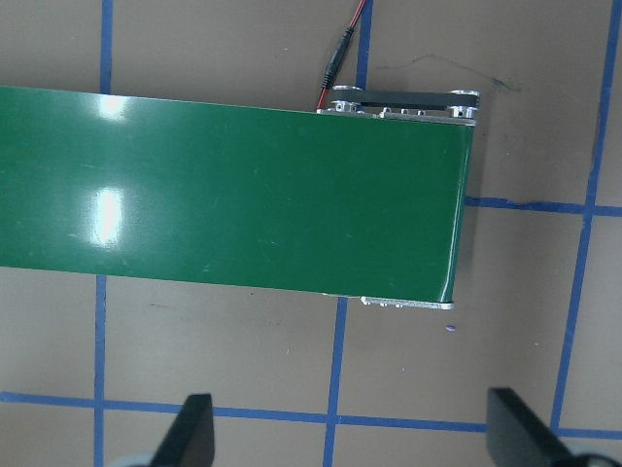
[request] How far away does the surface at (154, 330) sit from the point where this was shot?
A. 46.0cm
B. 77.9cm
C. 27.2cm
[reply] A
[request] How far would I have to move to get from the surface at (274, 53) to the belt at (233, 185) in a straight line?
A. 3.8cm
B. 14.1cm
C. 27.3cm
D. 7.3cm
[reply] B
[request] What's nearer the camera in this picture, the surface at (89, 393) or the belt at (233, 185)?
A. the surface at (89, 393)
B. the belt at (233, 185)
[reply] B
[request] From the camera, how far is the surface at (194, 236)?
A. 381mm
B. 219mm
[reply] A
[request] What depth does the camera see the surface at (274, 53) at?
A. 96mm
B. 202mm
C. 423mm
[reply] C
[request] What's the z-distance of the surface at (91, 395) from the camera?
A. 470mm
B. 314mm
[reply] A
